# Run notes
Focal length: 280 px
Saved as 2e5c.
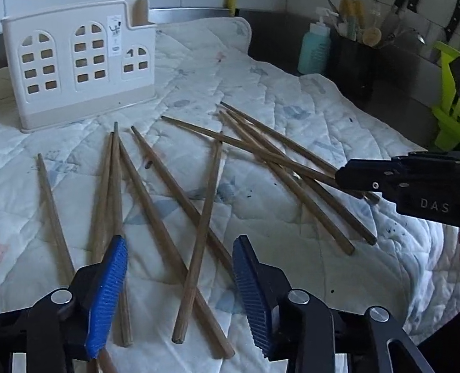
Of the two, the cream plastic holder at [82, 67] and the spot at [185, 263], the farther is the cream plastic holder at [82, 67].
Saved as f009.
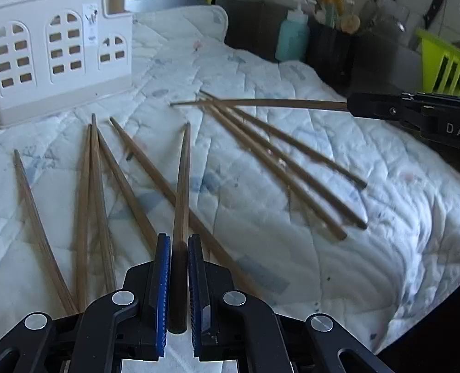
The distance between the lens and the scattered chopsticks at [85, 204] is 18.6 centimetres.
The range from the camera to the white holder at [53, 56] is 23.9 centimetres.
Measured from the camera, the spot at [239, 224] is 20.4 centimetres away.
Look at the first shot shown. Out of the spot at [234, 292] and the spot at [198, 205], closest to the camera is the spot at [234, 292].
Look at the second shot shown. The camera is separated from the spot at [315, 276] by 17.8 centimetres.
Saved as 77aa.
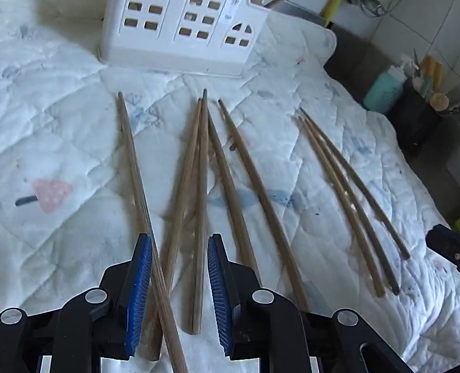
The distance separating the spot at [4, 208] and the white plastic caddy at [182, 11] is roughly 25.2 centimetres.
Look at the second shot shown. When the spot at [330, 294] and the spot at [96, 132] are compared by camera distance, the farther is the spot at [96, 132].
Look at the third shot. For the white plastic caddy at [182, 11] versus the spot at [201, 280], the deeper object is the white plastic caddy at [182, 11].
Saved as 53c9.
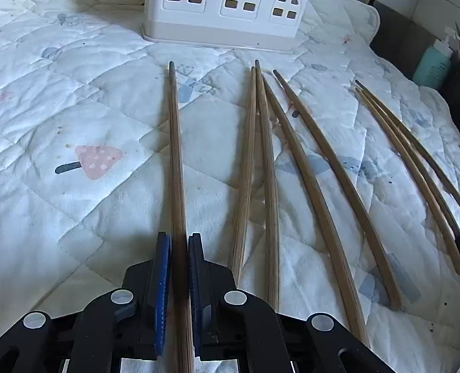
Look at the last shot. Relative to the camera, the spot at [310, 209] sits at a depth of 16.2 centimetres.
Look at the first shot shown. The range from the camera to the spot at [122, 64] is 30.6 centimetres.
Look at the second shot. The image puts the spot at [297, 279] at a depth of 17.5 centimetres.
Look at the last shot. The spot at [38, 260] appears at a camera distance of 9.9 centimetres.
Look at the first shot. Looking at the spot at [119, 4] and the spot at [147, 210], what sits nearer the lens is the spot at [147, 210].
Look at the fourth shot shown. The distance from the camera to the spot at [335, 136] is 22.3 centimetres.
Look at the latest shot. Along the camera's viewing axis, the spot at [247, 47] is 30.2 centimetres out.
